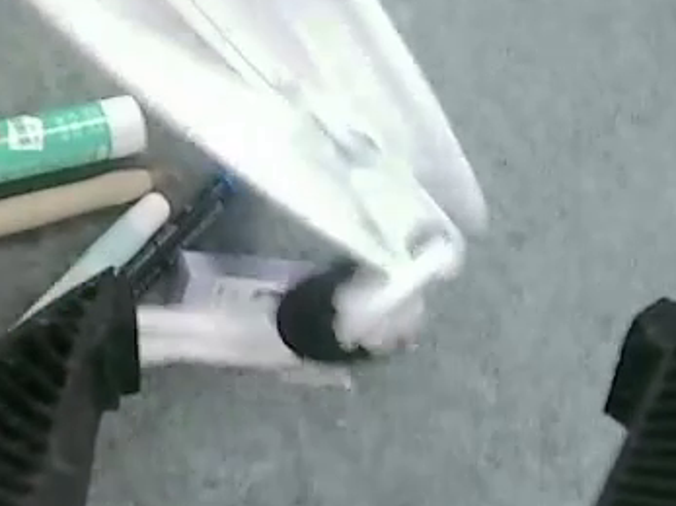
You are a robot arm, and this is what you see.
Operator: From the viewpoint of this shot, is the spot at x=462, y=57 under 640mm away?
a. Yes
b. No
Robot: a.
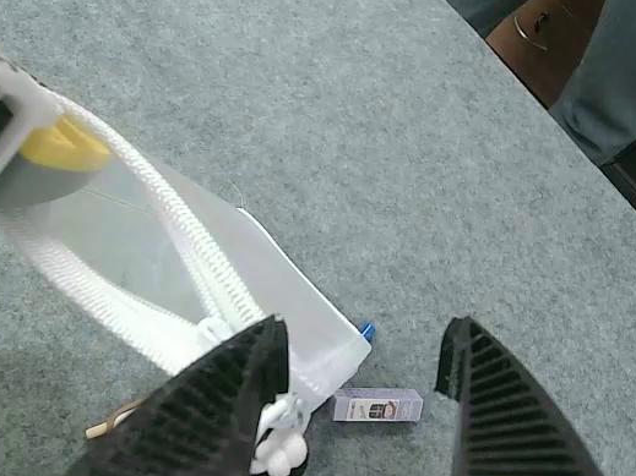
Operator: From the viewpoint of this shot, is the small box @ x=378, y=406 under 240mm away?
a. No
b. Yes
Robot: a.
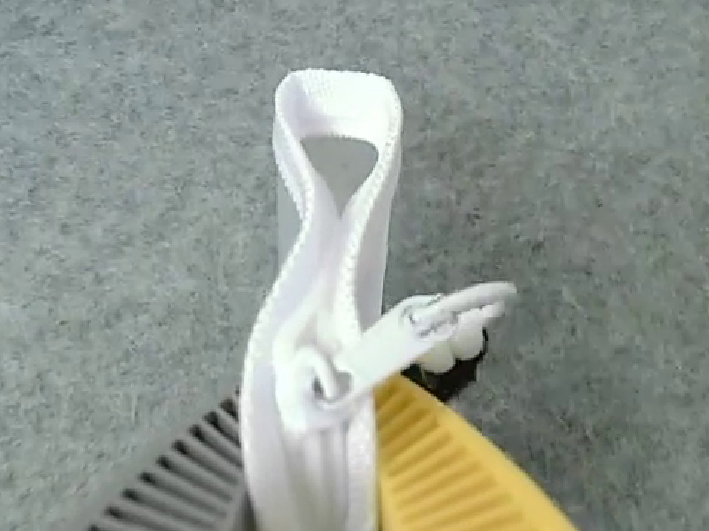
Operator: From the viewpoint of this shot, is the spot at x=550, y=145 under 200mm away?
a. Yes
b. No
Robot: b.
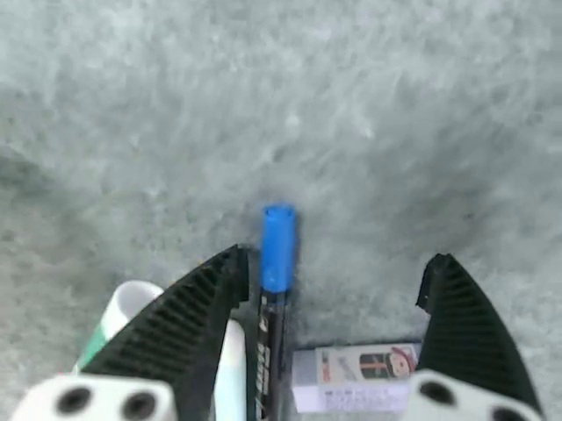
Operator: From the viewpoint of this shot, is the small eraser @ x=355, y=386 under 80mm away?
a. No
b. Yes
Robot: a.
